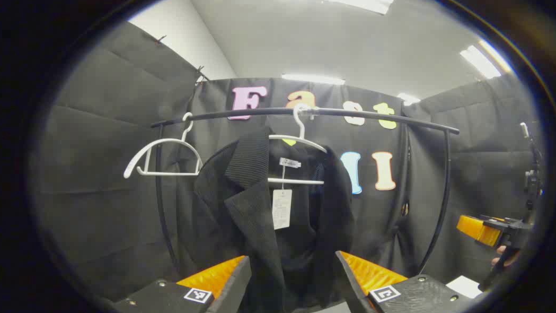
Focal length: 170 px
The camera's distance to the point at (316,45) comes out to 187 cm.
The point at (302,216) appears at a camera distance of 35 cm.
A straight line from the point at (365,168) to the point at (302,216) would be 76 cm long.
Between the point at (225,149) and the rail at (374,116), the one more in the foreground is the point at (225,149).
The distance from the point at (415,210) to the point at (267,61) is 288 cm.
